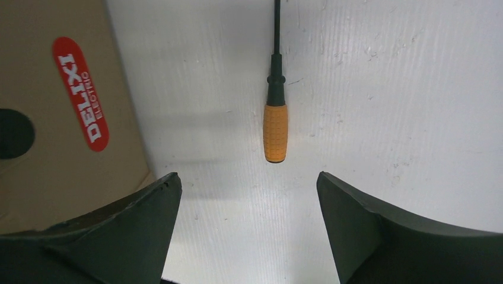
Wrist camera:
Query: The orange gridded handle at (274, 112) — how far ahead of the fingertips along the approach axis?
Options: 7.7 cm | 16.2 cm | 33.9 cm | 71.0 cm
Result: 7.7 cm
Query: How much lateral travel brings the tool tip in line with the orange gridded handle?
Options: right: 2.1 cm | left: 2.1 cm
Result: right: 2.1 cm
